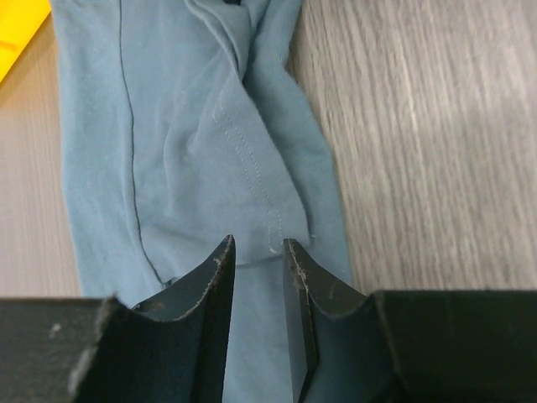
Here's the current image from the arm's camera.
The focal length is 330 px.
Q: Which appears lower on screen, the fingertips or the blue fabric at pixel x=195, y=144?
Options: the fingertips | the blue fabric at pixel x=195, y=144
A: the fingertips
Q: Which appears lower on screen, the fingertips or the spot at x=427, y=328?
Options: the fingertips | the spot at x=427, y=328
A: the spot at x=427, y=328
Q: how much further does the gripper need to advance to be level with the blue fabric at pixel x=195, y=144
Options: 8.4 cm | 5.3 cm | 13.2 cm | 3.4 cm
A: 5.3 cm
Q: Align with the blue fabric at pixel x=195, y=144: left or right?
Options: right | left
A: left
